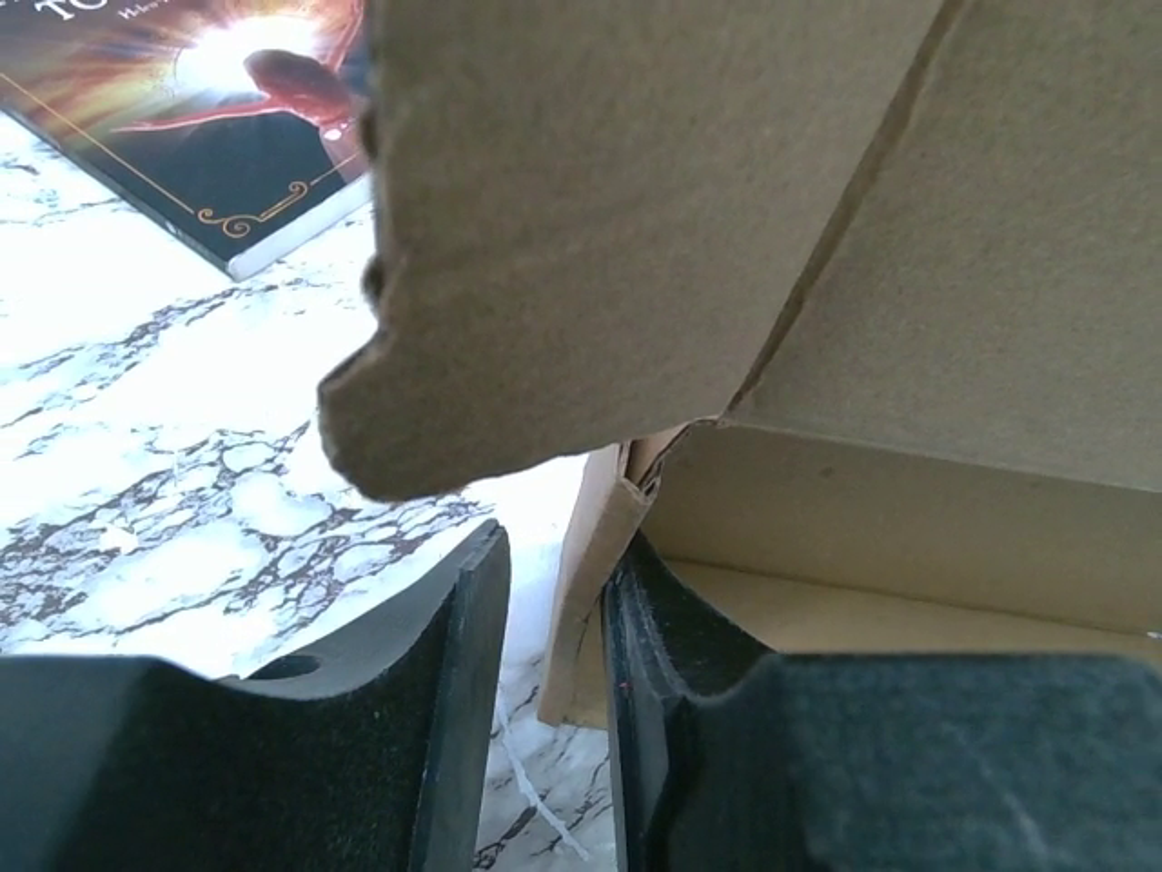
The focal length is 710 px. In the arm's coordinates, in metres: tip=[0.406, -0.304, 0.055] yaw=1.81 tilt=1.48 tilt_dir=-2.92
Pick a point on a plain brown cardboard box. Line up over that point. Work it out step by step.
Plain brown cardboard box: pixel (845, 231)
Going straight down, the gripper lands at: (533, 605)
Offset right in the picture ≈ 0.016 m
Offset up in the picture ≈ -0.014 m (measured in the arm's xy plane; from this camera angle, the point appears above the landing spot)
Picture right, in the arm's axes = (cos(yaw), sin(yaw)) = (cos(1.81), sin(1.81)) = (-0.237, 0.972)
Picture up, in the arm's axes = (-sin(yaw), cos(yaw)) = (-0.972, -0.237)
Move = offset right * picture right + offset up * picture up = 0.016 * (-0.237, 0.972) + (-0.014) * (-0.972, -0.237) = (0.010, 0.019) m
Goal = tip + move = (0.406, -0.304) + (0.010, 0.019) = (0.416, -0.285) m
Distance to move = sqrt(0.010^2 + 0.019^2) = 0.021 m
Lined up before moving (within 0.02 m)? 0.021 >= 0.02, so no
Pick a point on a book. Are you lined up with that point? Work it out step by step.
Book: pixel (211, 109)
Going straight down, the gripper lands at: (533, 605)
Offset right in the picture ≈ -0.120 m
Offset up in the picture ≈ 0.166 m
Picture right, in the arm's axes = (cos(yaw), sin(yaw)) = (cos(1.81), sin(1.81)) = (-0.237, 0.972)
Picture up, in the arm's axes = (-sin(yaw), cos(yaw)) = (-0.972, -0.237)
Move = offset right * picture right + offset up * picture up = -0.120 * (-0.237, 0.972) + 0.166 * (-0.972, -0.237) = (-0.133, -0.156) m
Goal = tip + move = (0.406, -0.304) + (-0.133, -0.156) = (0.273, -0.460) m
Distance to move = sqrt((-0.133)^2 + (-0.156)^2) = 0.205 m
Lined up (within 0.02 m)? 0.205 >= 0.02, so no
